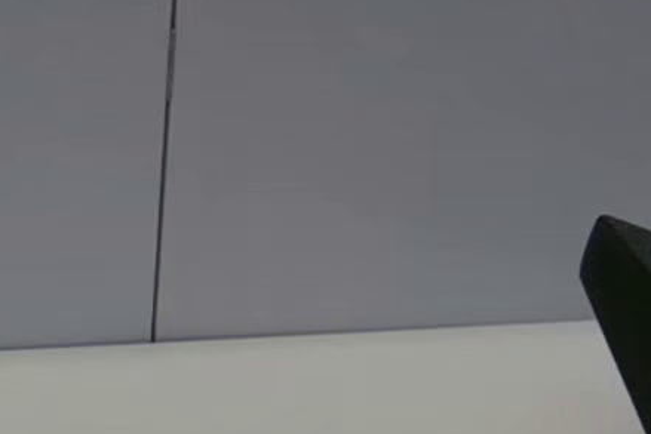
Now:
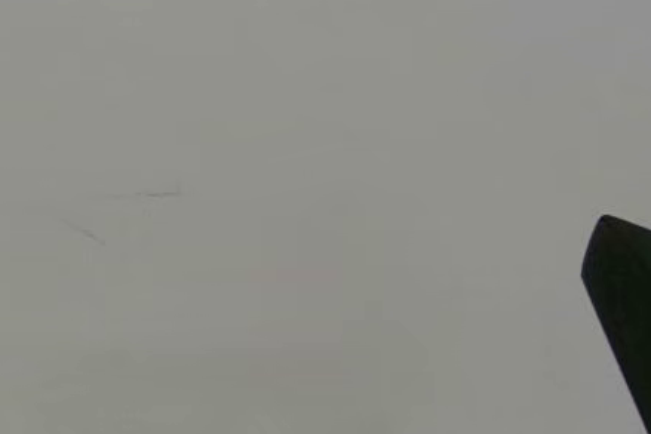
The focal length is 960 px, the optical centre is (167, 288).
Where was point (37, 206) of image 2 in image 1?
out of view
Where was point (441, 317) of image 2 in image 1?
out of view
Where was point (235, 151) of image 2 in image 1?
out of view
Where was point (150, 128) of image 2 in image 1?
out of view
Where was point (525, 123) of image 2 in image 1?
out of view
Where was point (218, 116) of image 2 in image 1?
out of view
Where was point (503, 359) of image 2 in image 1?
out of view
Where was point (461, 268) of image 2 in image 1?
out of view
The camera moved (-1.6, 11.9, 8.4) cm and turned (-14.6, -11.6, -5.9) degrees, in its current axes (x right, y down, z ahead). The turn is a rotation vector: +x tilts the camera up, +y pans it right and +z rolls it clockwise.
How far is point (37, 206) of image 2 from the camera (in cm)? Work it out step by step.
In image 1: out of view, so can't triangulate
Estimated depth ≈ 32.8 cm
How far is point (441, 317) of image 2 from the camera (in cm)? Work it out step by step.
In image 1: out of view, so can't triangulate
Estimated depth ≈ 29.2 cm
